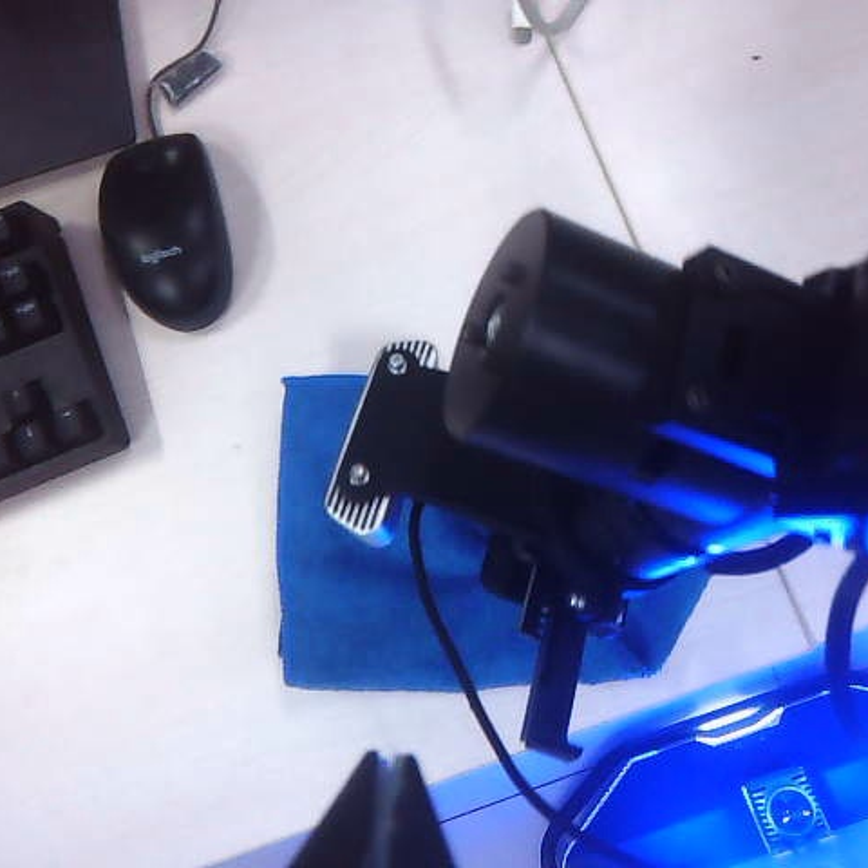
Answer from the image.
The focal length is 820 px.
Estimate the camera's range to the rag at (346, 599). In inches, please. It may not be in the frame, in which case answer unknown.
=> 15.2
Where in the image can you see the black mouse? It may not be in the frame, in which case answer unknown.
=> (167, 225)
